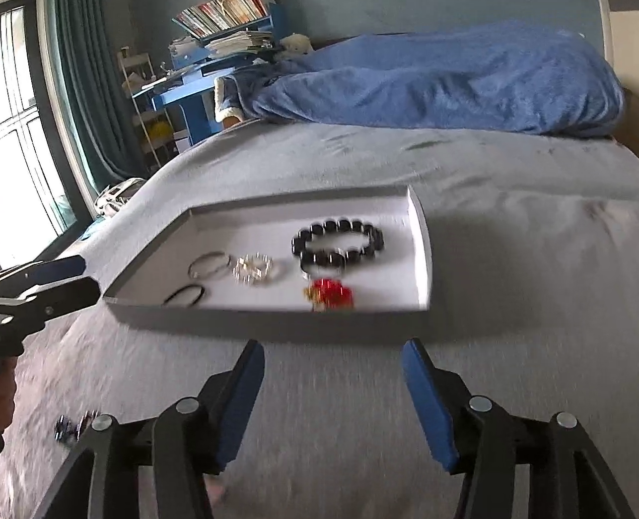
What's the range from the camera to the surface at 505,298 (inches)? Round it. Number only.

8

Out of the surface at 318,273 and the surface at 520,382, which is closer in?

surface at 520,382

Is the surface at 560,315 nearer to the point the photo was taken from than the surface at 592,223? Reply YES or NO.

YES

